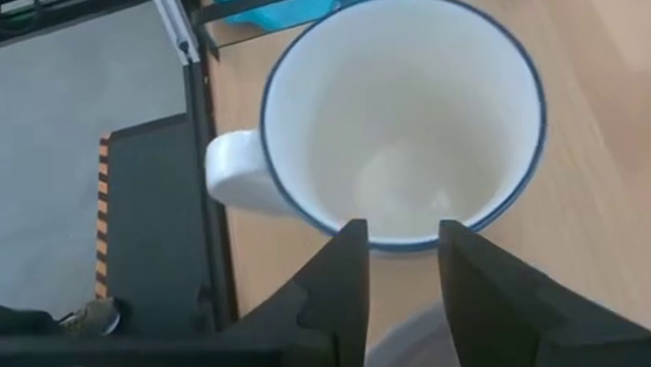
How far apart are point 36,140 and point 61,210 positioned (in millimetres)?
276

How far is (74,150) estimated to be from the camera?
1.456m

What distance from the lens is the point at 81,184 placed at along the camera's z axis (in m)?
1.411

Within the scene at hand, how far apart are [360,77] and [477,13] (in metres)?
0.044

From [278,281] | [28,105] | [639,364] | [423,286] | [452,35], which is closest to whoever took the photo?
[639,364]

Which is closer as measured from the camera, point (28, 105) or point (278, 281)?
point (278, 281)

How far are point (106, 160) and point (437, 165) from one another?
1.458 meters

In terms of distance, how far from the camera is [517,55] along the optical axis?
128mm

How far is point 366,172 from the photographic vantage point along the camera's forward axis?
179 mm

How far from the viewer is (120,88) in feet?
4.903

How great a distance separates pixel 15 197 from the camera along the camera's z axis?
1445mm

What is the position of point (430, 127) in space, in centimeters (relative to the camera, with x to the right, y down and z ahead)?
(4.0, -2.1, 16.7)

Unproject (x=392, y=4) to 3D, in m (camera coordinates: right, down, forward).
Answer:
(0.021, -0.057, 0.139)

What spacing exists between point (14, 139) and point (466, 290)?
5.824ft

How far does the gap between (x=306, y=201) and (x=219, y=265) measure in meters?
0.289

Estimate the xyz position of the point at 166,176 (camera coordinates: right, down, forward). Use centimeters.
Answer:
(-46.6, -2.1, 136.5)

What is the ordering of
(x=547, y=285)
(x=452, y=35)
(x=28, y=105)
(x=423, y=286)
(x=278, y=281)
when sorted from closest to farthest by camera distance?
(x=547, y=285), (x=452, y=35), (x=423, y=286), (x=278, y=281), (x=28, y=105)

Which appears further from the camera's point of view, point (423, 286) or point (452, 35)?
point (423, 286)

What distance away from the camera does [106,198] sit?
4.580ft

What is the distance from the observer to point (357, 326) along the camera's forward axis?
0.291 feet

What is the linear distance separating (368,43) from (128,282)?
1318mm

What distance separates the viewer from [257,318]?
6.7 cm

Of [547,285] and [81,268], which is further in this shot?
[81,268]
